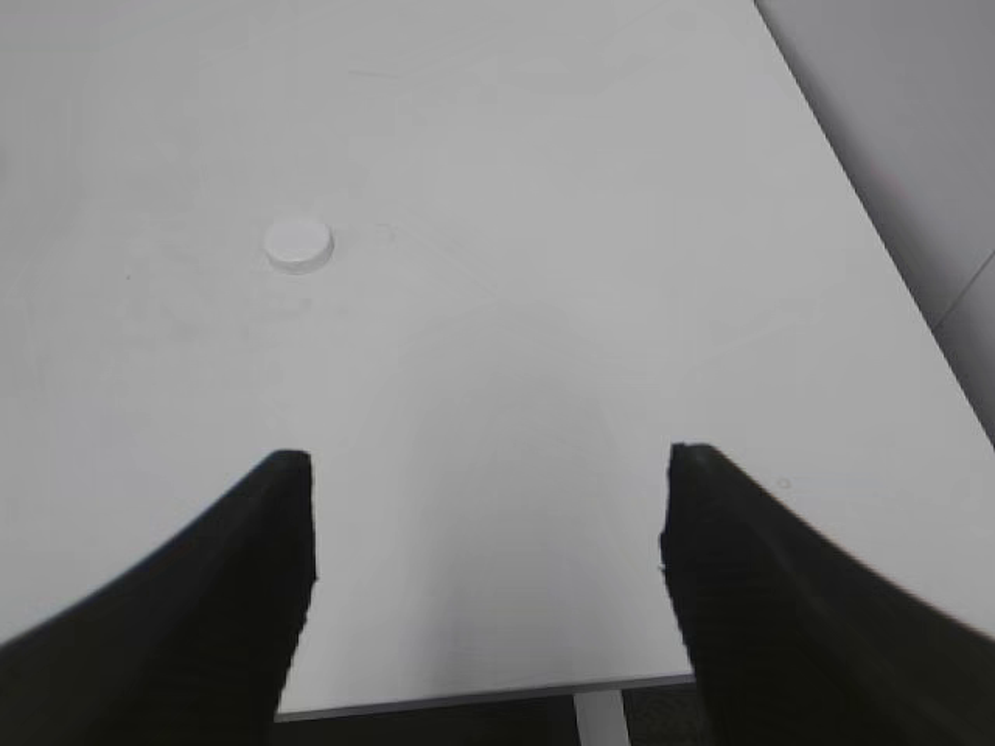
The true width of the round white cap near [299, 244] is four centimetres.
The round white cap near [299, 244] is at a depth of forty-four centimetres.
